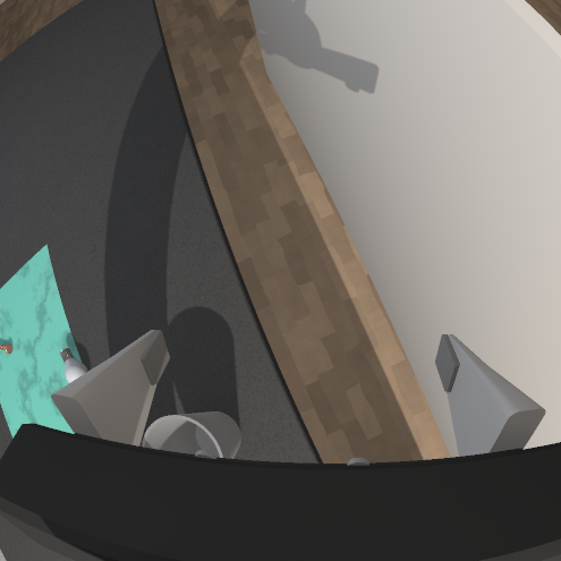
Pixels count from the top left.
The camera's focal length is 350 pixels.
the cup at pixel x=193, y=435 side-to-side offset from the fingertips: Left by 5.8in
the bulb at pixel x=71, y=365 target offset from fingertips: Left by 12.5in; down by 7.4in; forward by 6.6in
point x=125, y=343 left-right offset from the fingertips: Left by 9.8in
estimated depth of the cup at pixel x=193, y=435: 14.3in
